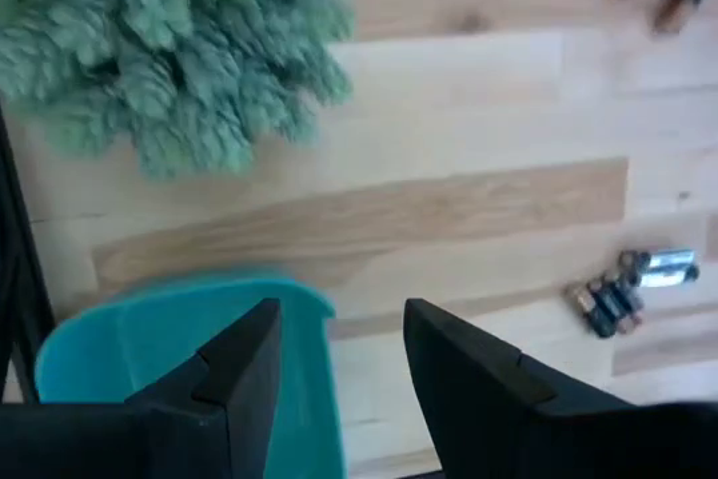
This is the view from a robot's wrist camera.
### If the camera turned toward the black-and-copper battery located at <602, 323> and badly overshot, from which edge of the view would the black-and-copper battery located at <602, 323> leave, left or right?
left

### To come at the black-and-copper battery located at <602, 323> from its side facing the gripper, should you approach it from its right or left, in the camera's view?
left

